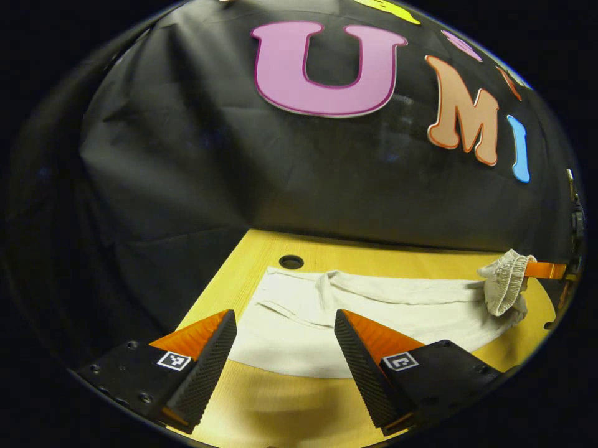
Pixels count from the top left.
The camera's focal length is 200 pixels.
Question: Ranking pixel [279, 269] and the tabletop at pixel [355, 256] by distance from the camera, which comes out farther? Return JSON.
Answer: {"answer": "tabletop at pixel [355, 256]"}

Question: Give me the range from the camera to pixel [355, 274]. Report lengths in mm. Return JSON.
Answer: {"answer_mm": 393}

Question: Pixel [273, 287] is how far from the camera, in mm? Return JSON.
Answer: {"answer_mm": 338}

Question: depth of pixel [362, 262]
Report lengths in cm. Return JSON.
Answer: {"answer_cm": 43.5}

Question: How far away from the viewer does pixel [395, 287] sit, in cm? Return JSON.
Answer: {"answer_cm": 34.2}

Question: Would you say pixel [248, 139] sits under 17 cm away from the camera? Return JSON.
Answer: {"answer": false}

